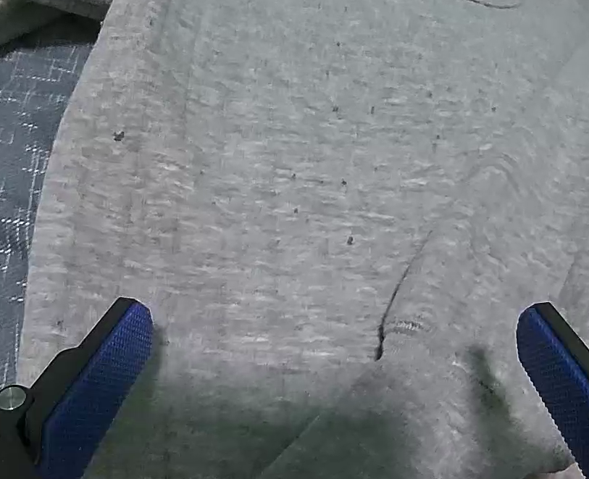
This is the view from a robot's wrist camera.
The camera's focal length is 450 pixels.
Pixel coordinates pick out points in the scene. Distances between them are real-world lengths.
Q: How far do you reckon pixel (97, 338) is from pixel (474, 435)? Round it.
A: About 5 in, straight-line.
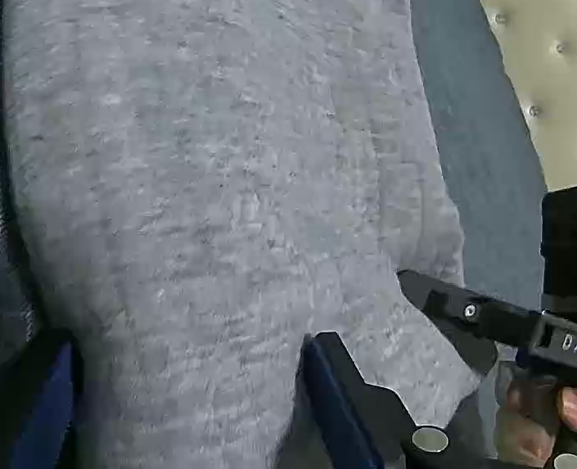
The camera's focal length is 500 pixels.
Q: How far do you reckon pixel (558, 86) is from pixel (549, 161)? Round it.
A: About 6 in, straight-line.
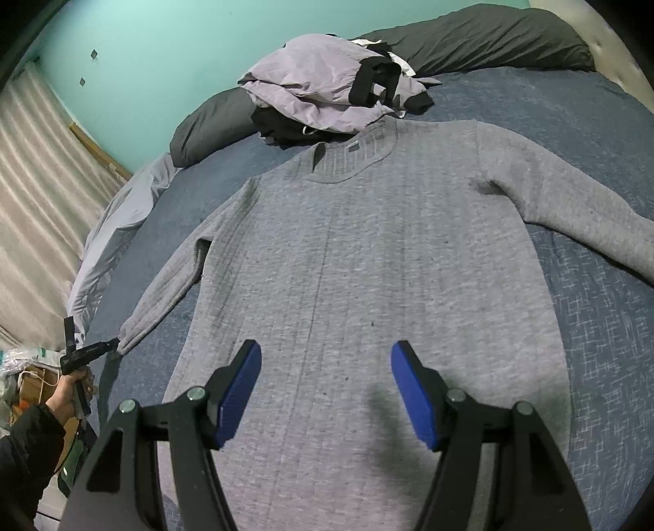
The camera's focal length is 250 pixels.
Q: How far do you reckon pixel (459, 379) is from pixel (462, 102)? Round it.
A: About 22 in, straight-line.
